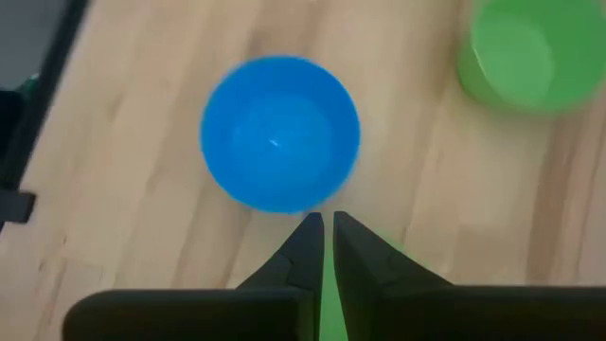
If the green bowl at pixel <533, 53> were slid sideways to the farther side edge of the photo, which edge would it reach, right or left?
left
To put the green bowl at pixel <533, 53> dead centre, is aiming the camera a bit more to the right the correct fix?
yes
